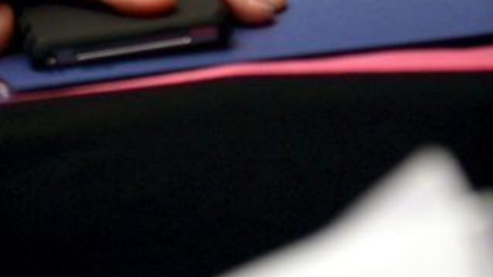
How far off is the black smartphone from whoever took this picture?
=> 77.2 cm
